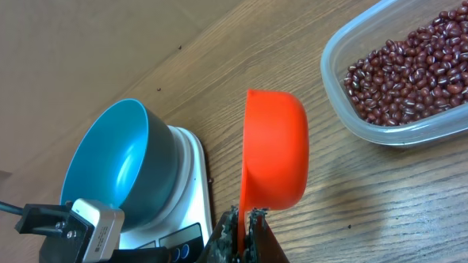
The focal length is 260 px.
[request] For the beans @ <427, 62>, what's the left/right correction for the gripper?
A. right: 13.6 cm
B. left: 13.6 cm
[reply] A
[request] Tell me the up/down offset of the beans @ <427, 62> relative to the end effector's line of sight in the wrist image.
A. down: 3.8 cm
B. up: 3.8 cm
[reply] B
